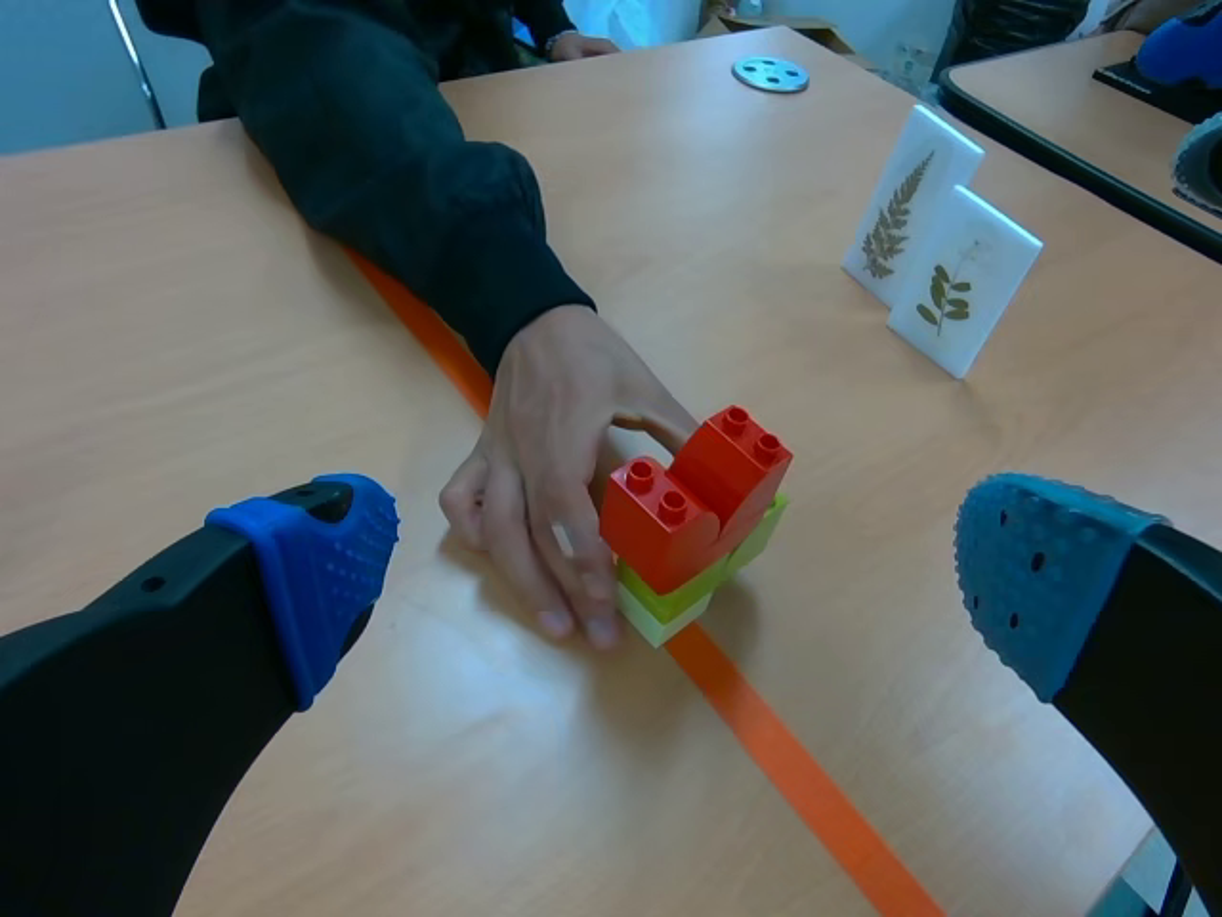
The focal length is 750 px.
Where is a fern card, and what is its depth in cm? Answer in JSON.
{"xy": [930, 161], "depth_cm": 42.0}
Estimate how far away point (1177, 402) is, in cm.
45.6
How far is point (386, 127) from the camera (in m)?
0.397
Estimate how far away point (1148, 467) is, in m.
0.417
